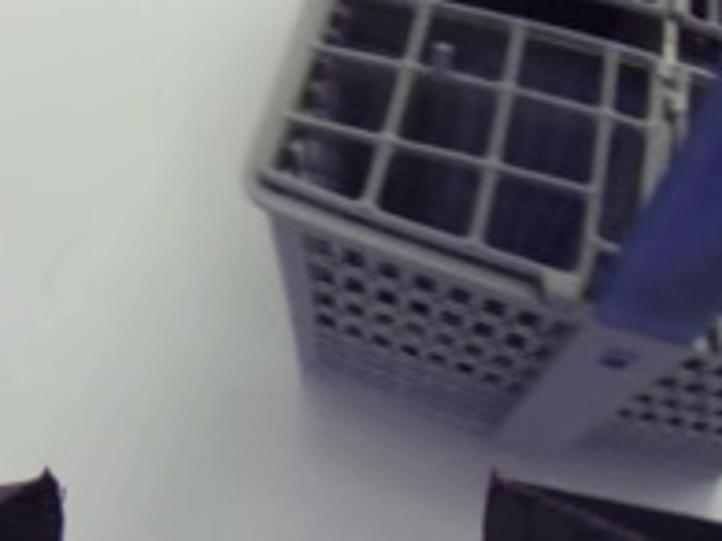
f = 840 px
What depth would a depth sensor at the camera report for the basket @ (398, 287)?

Estimated at 16.9 centimetres.

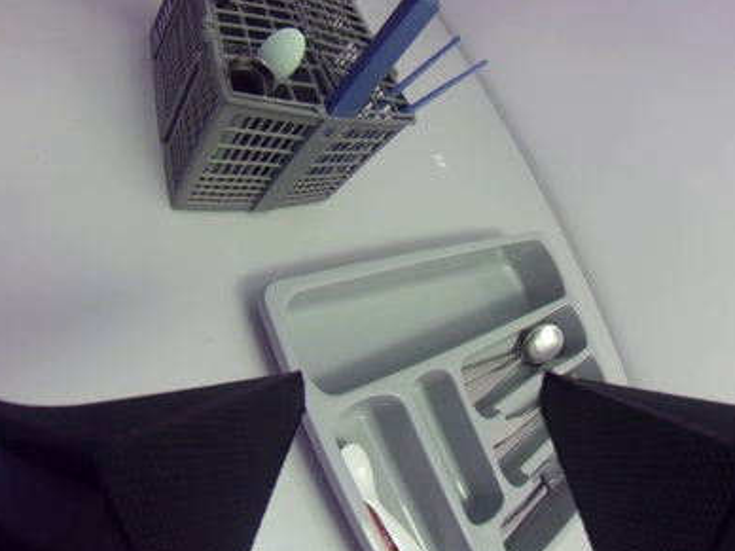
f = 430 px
What depth would a depth sensor at the camera report for the pale green spoon bowl @ (281, 48)?

Estimated at 20.1 centimetres.

